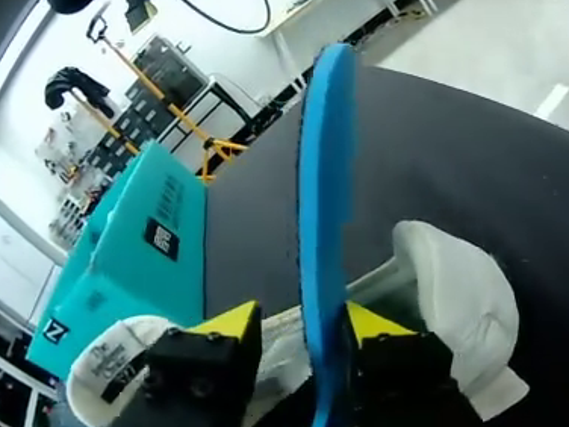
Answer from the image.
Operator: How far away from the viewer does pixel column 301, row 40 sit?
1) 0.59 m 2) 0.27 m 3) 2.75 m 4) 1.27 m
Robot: 3
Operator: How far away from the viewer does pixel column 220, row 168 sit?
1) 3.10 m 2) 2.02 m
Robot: 1
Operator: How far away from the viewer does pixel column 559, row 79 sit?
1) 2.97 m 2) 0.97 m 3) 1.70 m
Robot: 2
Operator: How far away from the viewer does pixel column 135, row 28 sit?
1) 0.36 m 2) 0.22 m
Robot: 2
